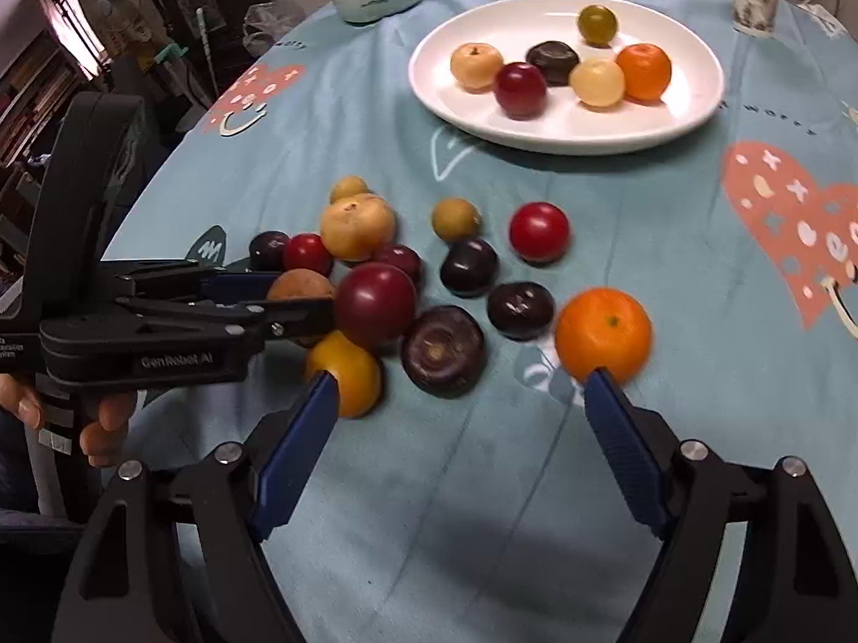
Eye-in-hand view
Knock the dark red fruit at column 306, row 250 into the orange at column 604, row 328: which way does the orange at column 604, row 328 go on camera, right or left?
right

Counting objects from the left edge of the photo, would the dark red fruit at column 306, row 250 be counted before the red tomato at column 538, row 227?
yes

